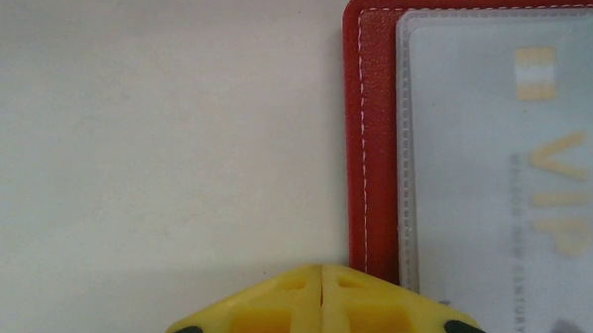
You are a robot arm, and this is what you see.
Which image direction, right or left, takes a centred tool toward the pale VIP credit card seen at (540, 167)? right
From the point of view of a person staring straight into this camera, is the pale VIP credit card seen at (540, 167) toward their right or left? left
